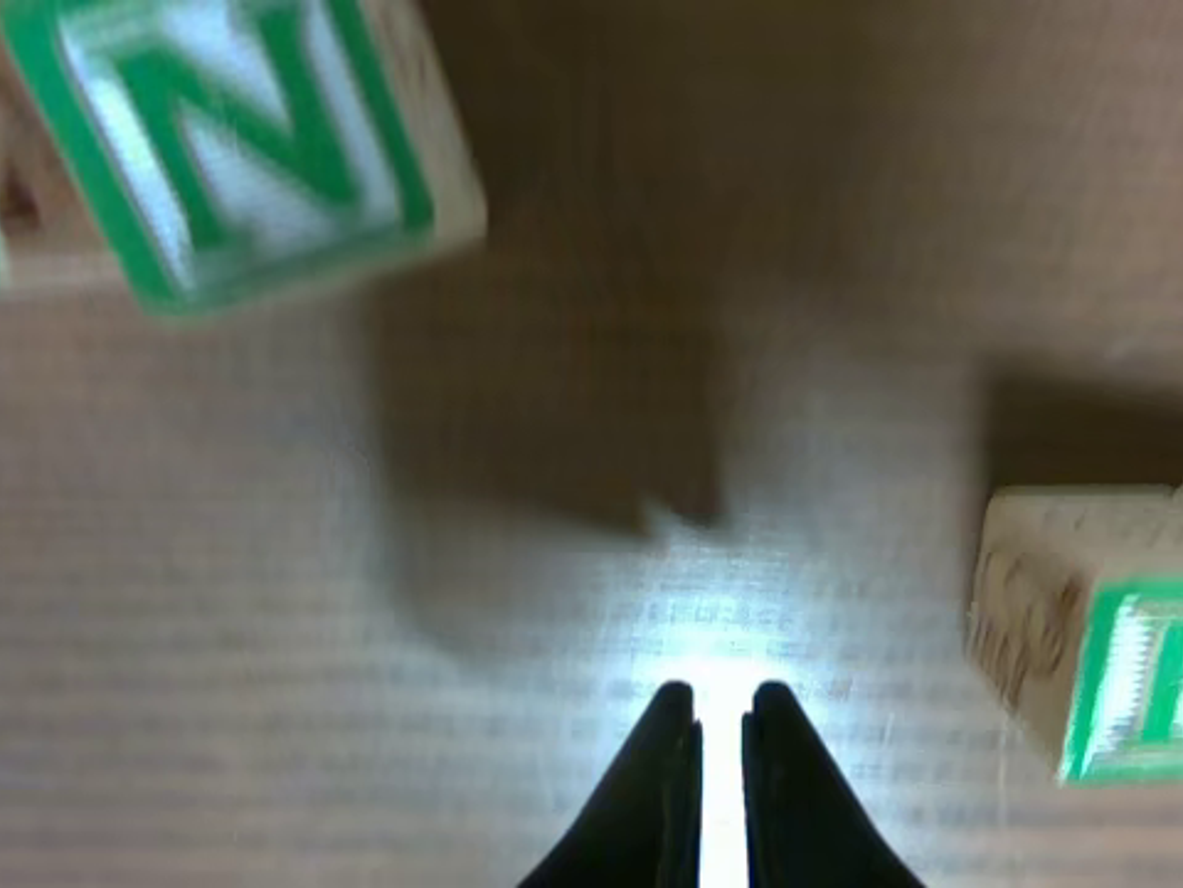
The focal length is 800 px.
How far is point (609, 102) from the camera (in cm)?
10.2
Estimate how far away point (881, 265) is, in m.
0.111
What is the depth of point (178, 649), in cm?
11.5
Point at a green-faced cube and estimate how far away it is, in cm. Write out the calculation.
Location: (220, 107)
Edge pixels: (74, 170), (380, 67)
Apparent span = sqrt((380 - 74)^2 + (170 - 67)^2) = 323 px
Real span: about 2.8 cm
Distance = focal length * real span / apparent span = 800 * 2.8 / 323 = 6.9 cm
